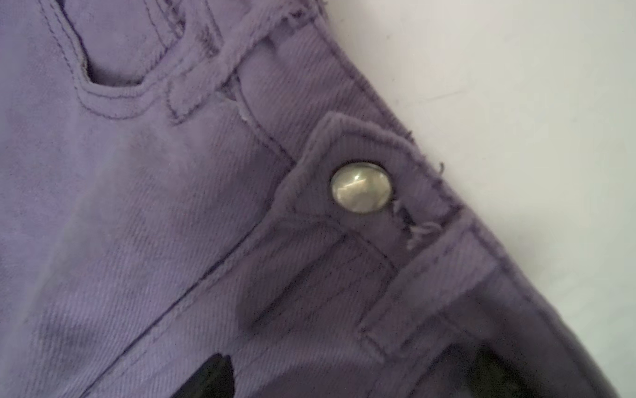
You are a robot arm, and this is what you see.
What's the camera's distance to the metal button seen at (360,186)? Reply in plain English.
The camera sees the metal button seen at (360,186) at a depth of 8.8 cm.
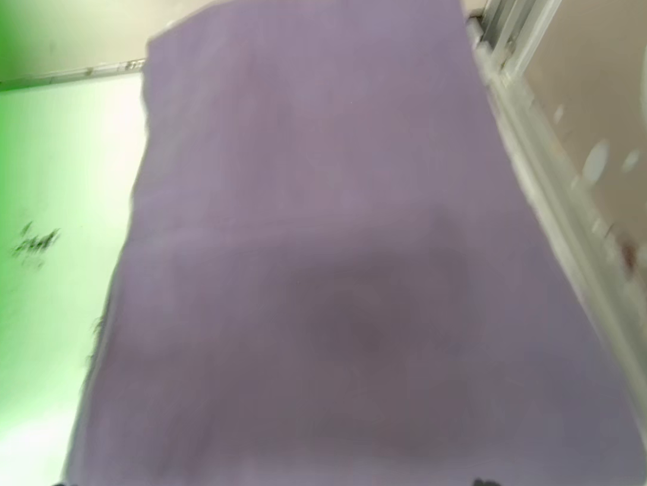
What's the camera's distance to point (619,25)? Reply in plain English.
The camera sees point (619,25) at a depth of 31.0 cm.
